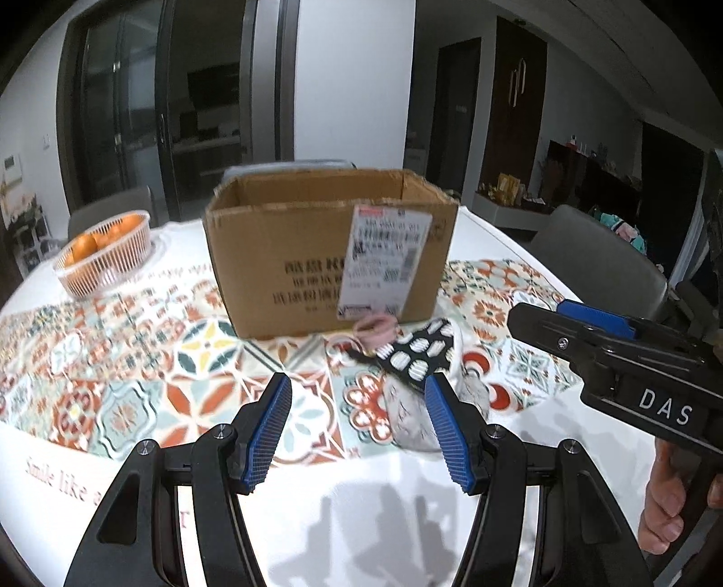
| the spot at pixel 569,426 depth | 0.213 meters |
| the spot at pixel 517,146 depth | 2.053 meters |
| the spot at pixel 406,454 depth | 0.205 meters |
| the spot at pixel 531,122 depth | 1.877 meters |
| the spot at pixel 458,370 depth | 0.209 meters |
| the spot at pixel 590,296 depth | 0.412 meters |
